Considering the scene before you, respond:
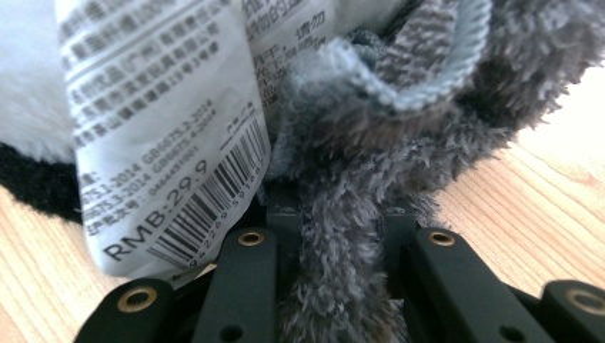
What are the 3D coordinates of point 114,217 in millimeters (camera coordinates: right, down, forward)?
(-39, 10, 64)

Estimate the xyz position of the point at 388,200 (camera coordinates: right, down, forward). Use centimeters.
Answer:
(2.3, 0.8, 8.1)

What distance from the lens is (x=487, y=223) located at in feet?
0.420

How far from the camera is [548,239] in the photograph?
0.126 m

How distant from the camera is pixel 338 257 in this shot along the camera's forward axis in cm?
7.2

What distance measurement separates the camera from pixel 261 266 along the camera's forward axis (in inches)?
2.42

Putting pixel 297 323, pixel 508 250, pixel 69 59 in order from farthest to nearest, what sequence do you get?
pixel 508 250, pixel 297 323, pixel 69 59

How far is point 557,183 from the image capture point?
13.5 centimetres

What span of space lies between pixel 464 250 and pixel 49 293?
0.471 ft

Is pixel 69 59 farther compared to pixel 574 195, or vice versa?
pixel 574 195

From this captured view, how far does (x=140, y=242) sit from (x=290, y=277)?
35 millimetres

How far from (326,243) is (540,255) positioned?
10.5 cm

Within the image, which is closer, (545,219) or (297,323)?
(297,323)

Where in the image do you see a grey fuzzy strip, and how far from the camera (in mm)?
[336, 285], 71 mm

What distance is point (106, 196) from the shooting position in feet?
0.201

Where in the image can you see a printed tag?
(164, 129)

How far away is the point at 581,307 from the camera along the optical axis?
0.053m

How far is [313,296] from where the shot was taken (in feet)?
0.234

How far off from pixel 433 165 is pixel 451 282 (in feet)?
0.126
